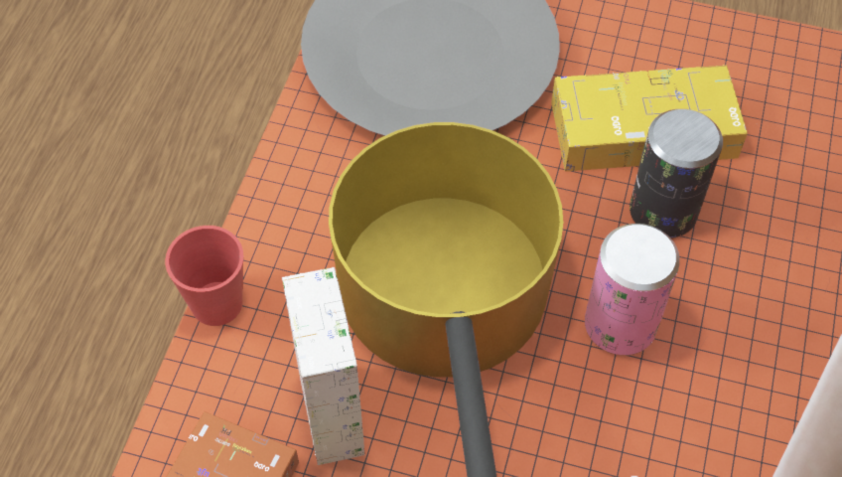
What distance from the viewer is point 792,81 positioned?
127.6 centimetres

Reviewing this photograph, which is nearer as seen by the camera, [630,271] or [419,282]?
[630,271]

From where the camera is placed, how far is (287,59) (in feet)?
7.430

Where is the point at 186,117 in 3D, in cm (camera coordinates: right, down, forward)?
(-41.9, -21.5, 219.0)

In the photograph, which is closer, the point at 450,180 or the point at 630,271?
the point at 630,271

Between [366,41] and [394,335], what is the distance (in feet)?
1.279

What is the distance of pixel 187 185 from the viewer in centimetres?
211.0

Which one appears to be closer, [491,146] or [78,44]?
[491,146]

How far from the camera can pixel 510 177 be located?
1.126 m

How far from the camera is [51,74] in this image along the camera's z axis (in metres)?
2.244

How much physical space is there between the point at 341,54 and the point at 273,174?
16.1 cm

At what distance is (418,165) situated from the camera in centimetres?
114.3

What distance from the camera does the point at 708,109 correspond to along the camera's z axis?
3.946 feet

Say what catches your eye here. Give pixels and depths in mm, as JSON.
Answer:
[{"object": "pot", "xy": [446, 255], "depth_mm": 1155}, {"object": "can", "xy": [631, 288], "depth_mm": 1004}]

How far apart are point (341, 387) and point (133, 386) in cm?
105.2

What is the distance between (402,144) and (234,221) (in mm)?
190

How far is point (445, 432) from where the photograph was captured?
1062 millimetres

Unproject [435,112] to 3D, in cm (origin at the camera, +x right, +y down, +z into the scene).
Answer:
(1.5, -12.7, 124.6)
